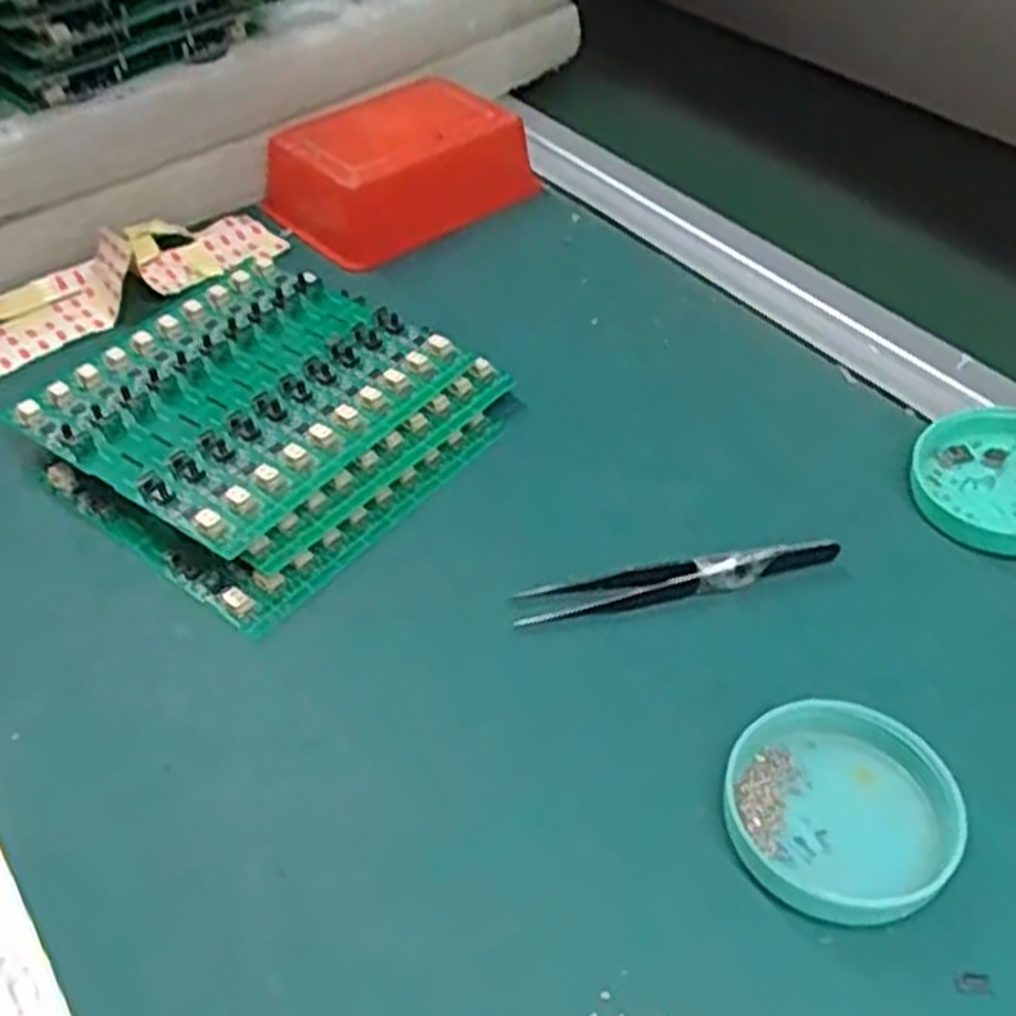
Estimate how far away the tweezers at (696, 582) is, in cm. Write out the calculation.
Edge pixels: (517, 619), (836, 555)
Physical size parallel to the image plane ~ 11.5 cm
Apparent size = sqrt((836 - 517)**2 + (619 - 555)**2) = 325 px
Focal length ~ 1050 px
Depth = focal length * physical size / apparent size = 1050 * 11.5 / 325 = 37.2 cm
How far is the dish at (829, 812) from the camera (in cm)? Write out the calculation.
Edge pixels: (721, 808), (966, 808)
Physical size parallel to the image plane ~ 7.1 cm
Apparent size = 966 - 721 = 245 px
Depth = focal length * physical size / apparent size = 1050 * 7.1 / 245 = 30.4 cm
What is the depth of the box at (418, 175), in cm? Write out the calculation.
Edge pixels: (268, 214), (522, 119)
Physical size parallel to the image plane ~ 14.5 cm
Apparent size = sqrt((522 - 268)**2 + (214 - 119)**2) = 271 px
Depth = focal length * physical size / apparent size = 1050 * 14.5 / 271 = 56.2 cm
